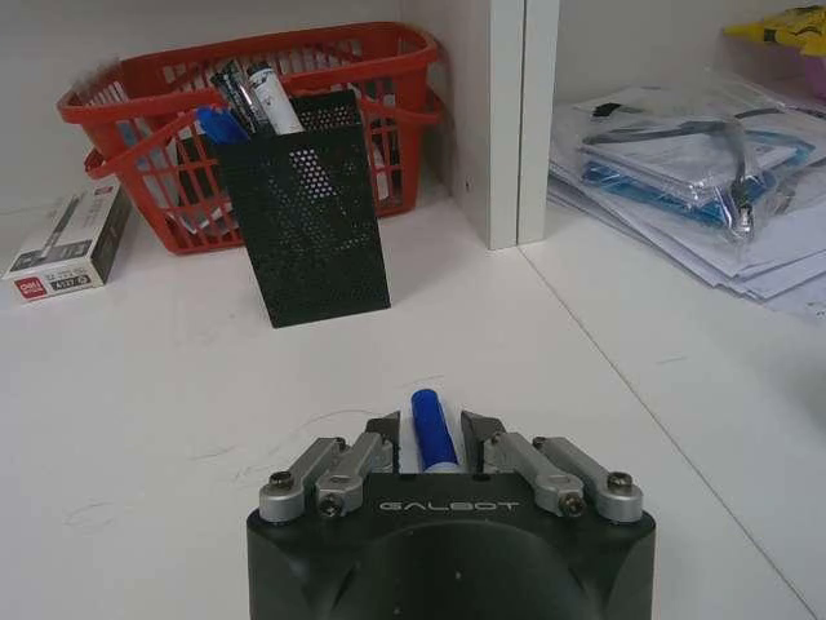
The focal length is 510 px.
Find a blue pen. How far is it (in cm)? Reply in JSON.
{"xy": [431, 426], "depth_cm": 21.2}
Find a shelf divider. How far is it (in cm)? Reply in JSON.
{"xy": [510, 116], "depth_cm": 29.1}
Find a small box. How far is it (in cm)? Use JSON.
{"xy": [65, 239], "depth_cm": 37.0}
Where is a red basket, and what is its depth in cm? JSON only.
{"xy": [142, 116], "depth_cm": 30.1}
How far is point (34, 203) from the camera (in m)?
0.479
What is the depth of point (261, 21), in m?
0.436
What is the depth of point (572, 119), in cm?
45.9
